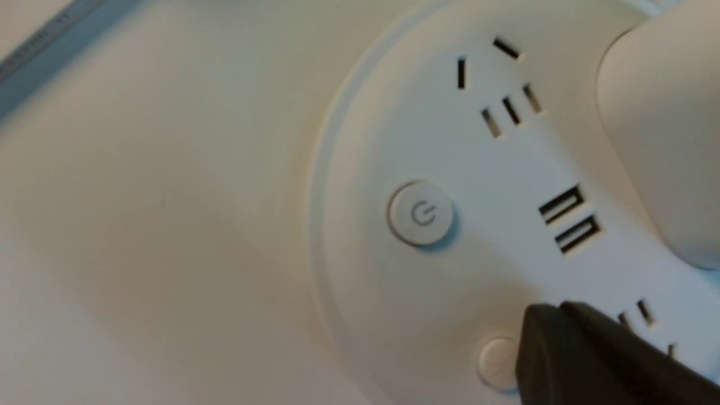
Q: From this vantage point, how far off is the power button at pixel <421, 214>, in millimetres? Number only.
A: 116
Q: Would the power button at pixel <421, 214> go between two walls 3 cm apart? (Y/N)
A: Y
